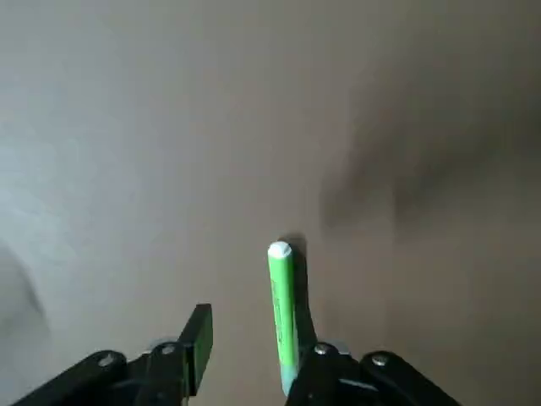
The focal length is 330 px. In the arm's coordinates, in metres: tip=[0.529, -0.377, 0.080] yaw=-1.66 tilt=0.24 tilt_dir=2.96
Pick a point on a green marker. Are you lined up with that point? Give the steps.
Green marker: pixel (281, 254)
Spot straight below the gripper: (261, 249)
Gap right in the image ≈ 0.013 m
Gap up in the image ≈ 0.001 m
Image right, in the arm's axes = (cos(yaw), sin(yaw)) = (cos(-1.66), sin(-1.66)) = (-0.089, -0.996)
Image up, in the arm's axes = (-sin(yaw), cos(yaw)) = (0.996, -0.089)
Move = gap right × image right + gap up × image up = 0.013 × (-0.089, -0.996) + 0.001 × (0.996, -0.089) = (0.000, -0.013) m
Target = tip + move = (0.529, -0.377) + (0.000, -0.013) = (0.529, -0.390) m
Length of the move = √(0.000² + (-0.013)²) = 0.013 m
Lined up (within 0.02 m)? 0.013 < 0.02, so yes
